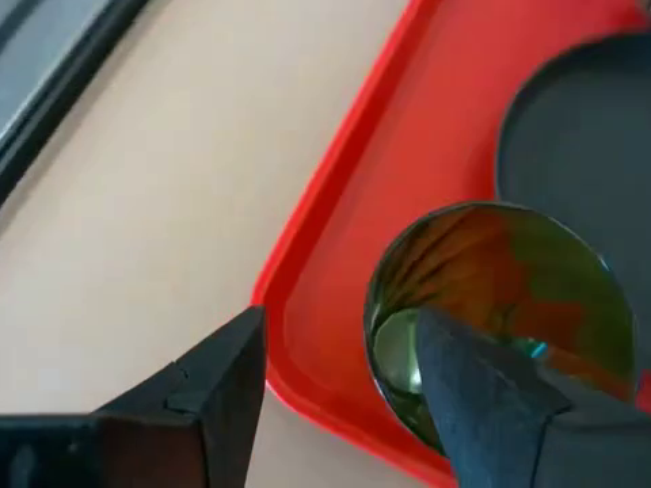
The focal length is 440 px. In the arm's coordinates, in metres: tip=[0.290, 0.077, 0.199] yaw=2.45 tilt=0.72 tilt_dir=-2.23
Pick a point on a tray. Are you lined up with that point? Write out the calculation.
Tray: at (326, 271)
Spot straight below the gripper: (327, 384)
Gap right in the picture ≈ 0.000 m
Gap up in the picture ≈ 0.074 m
Picture right, in the arm's axes = (cos(yaw), sin(yaw)) = (cos(2.45), sin(2.45)) = (-0.770, 0.638)
Picture up, in the arm's axes = (-sin(yaw), cos(yaw)) = (-0.638, -0.770)
Move = gap right * picture right + gap up * picture up = 0.000 * (-0.770, 0.638) + 0.074 * (-0.638, -0.770) = (-0.047, -0.057) m
Target = tip + move = (0.290, 0.077) + (-0.047, -0.057) = (0.243, 0.020) m
Length of the move = sqrt((-0.047)^2 + (-0.057)^2) = 0.074 m
Lined up (within 0.02 m)? 0.074 >= 0.02, so no
